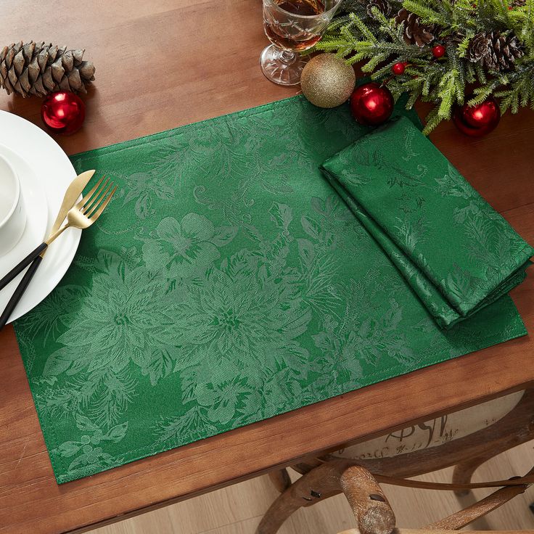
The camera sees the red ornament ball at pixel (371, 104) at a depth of 89.4 centimeters.
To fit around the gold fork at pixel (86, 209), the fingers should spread 2.5 centimeters.
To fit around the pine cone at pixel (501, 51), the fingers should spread 4.2 centimeters.
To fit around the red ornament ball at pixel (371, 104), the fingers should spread 4.7 centimeters.
